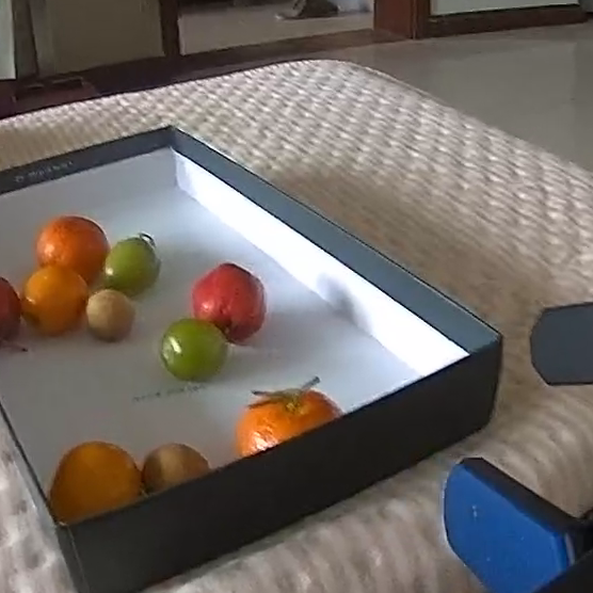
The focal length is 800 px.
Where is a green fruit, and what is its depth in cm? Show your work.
Position in the image: (194, 350)
Edge pixels: (160, 340), (225, 362)
Span in pixels = sqrt((225 - 160)^2 + (362 - 340)^2) = 69 px
True span: about 2.9 cm
Distance from the camera = focal length * true span / span in pixels = 800 * 2.9 / 69 = 33.6 cm
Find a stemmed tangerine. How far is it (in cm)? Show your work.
Position in the image: (285, 419)
Edge pixels: (236, 432), (324, 394)
Span in pixels = sqrt((324 - 236)^2 + (432 - 394)^2) = 96 px
True span: about 3.4 cm
Distance from the camera = focal length * true span / span in pixels = 800 * 3.4 / 96 = 28.3 cm
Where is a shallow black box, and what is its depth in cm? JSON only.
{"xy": [299, 508], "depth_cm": 26.1}
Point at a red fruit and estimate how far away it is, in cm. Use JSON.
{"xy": [229, 302], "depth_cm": 35.0}
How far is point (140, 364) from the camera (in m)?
0.36
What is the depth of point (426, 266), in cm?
41.6
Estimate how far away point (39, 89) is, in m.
2.21
